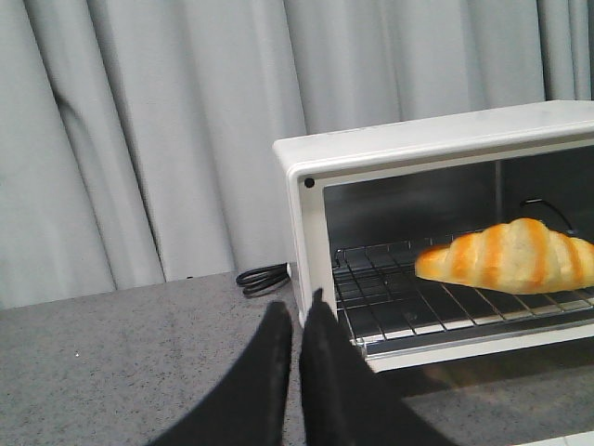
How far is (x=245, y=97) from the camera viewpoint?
0.65m

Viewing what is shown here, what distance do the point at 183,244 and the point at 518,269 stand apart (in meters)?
0.47

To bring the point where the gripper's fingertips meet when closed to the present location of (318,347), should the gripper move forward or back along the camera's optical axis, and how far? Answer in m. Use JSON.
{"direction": "back", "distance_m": 0.029}

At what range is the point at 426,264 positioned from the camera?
392 millimetres

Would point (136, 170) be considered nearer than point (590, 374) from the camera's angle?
No

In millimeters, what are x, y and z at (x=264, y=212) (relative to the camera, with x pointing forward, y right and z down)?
(700, -51, 12)

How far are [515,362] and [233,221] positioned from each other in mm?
430

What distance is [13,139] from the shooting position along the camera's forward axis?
24.31 inches

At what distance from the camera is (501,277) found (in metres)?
0.35

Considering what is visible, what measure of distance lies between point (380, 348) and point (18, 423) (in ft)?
1.08

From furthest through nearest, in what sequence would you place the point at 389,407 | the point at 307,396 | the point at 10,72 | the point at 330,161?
the point at 10,72 → the point at 330,161 → the point at 307,396 → the point at 389,407

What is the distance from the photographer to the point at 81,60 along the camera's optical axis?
23.50 inches

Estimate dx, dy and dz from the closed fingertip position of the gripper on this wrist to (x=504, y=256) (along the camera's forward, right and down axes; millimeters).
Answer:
(240, 160, 7)

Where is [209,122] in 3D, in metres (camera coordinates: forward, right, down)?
(0.663, -0.128, -0.119)

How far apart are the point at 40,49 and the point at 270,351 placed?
666 millimetres

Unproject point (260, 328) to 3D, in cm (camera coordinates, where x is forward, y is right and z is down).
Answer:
(9.5, -0.8, 2.6)

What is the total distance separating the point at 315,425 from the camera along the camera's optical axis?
8.1 cm

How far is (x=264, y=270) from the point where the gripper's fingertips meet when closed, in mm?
536

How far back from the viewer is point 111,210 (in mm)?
655

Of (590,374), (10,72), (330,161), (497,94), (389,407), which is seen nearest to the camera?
(389,407)

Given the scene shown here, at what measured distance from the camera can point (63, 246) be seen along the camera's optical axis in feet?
2.15

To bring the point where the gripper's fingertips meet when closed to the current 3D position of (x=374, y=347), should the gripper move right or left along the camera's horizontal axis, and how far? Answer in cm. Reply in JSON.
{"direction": "right", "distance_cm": 6.3}

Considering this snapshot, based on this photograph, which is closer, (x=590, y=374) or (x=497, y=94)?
(x=590, y=374)

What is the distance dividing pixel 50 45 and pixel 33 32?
2.9 cm

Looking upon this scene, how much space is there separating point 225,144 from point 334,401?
62.2 centimetres

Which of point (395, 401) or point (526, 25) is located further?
point (526, 25)

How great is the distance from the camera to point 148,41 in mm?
603
